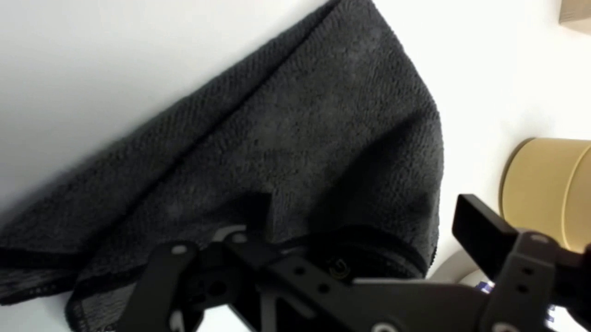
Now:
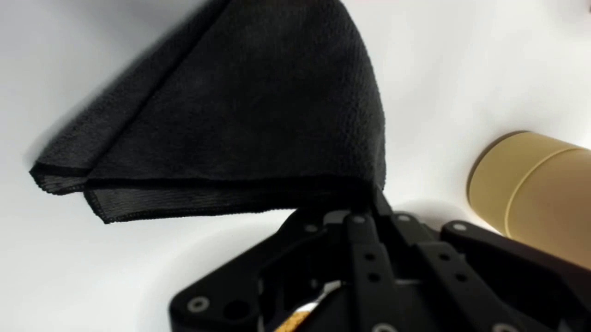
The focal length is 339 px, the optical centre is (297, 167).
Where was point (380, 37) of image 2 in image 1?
[417, 48]
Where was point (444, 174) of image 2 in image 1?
[481, 193]
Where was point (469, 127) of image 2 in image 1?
[495, 139]
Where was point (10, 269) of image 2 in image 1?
out of view
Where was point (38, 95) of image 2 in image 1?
[0, 146]
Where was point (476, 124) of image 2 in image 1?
[500, 135]
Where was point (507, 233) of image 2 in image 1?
[565, 242]
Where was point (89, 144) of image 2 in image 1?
[93, 212]
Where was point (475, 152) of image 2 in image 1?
[502, 165]
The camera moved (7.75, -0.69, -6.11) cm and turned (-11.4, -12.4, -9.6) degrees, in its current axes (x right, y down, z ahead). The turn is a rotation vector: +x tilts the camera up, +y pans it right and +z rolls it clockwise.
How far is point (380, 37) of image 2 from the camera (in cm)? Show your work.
Match in image 1: (417, 48)
Lens distortion: small
Corrected for the turn = (417, 48) rotated by (11.4, 12.4, 9.6) degrees = (555, -21)
Shift in x = 555 - 380 = 175 px
Pixels from centre = 555 - 297 = 258 px
Depth = (focal length * move right - pixels from centre * move ahead) / shift = (339 * 7.75 - 258 * (-6.11)) / 175 = (2627.25 - (-1576.38)) / 175 = 4203.63 / 175 = 24.0 cm
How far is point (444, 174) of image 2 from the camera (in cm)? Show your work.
Match in image 1: (481, 193)
Lens distortion: small
Corrected for the turn = (481, 193) rotated by (11.4, 12.4, 9.6) degrees = (586, 166)
Shift in x = 586 - 444 = 142 px
Pixels from centre = 586 - 297 = 289 px
Depth = (focal length * move right - pixels from centre * move ahead) / shift = (339 * 7.75 - 289 * (-6.11)) / 142 = (2627.25 - (-1765.79)) / 142 = 4393.04 / 142 = 30.9 cm
